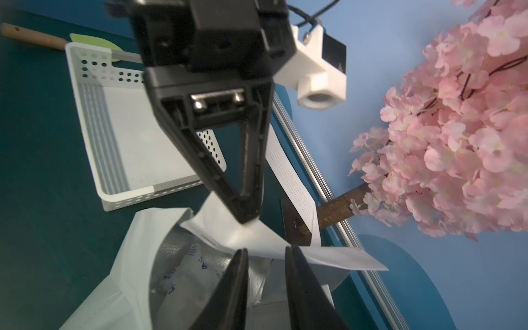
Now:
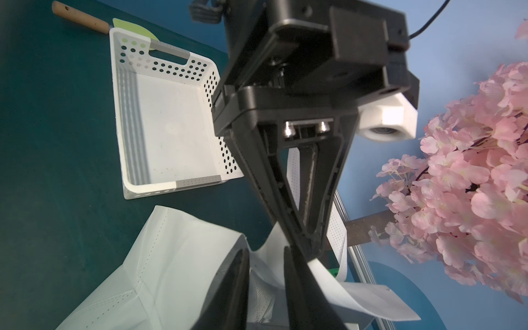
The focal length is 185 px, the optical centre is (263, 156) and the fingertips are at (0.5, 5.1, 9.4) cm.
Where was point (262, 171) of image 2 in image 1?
[180, 144]
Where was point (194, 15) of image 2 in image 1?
[109, 12]
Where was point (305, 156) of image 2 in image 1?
[241, 130]
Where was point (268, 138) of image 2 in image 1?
[182, 114]
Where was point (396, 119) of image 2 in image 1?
[322, 84]
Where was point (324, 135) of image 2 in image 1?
[242, 106]
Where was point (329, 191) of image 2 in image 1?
[259, 157]
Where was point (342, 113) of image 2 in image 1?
[252, 82]
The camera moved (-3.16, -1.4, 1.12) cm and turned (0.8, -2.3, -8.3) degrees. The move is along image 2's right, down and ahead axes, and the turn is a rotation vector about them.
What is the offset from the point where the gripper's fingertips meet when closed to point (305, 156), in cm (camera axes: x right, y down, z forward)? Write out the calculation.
In image 1: (241, 130)
Lens distortion: small
Corrected for the turn = (241, 130) rotated by (-0.8, 2.3, 8.3) degrees = (252, 130)
Disparity in x = 252 - 305 = -53 px
Pixels from centre = 252 - 263 = -11 px
Depth = (focal length * move right - pixels from centre * move ahead) / disparity = (185 * (-3.16) - (-11) * 1.12) / (-53) = (-584.6 - (-12.32)) / (-53) = -572.28 / (-53) = 10.8 cm
Right of the camera = (x - centre x) * depth / focal length = (305 - 263) * 10.8 / 185 = 2.5 cm
Down from the camera = (y - centre y) * depth / focal length = (156 - 156) * 10.8 / 185 = 0.0 cm
From the fingertips = (right, down, depth) - fingertips = (2.5, 0.0, 10.8) - (0.5, 5.1, 9.4) = (2.0, -5.1, 1.4) cm
Between the fingers? no
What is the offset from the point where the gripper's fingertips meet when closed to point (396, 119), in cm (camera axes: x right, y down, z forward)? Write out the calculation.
In image 1: (322, 84)
Lens distortion: small
Corrected for the turn = (322, 84) rotated by (-0.8, 2.3, 8.3) degrees = (340, 96)
Disparity in x = 340 - 396 = -56 px
Pixels from centre = 340 - 263 = 77 px
Depth = (focal length * move right - pixels from centre * move ahead) / disparity = (185 * (-3.16) - 77 * 1.12) / (-56) = (-584.6 - 86.24) / (-56) = -670.84 / (-56) = 12.0 cm
Right of the camera ~ 8.6 cm
Down from the camera ~ -2.2 cm
From the fingertips = (right, down, depth) - fingertips = (8.6, -2.2, 12.0) - (0.5, 5.1, 9.4) = (8.1, -7.3, 2.6) cm
Between the fingers? no
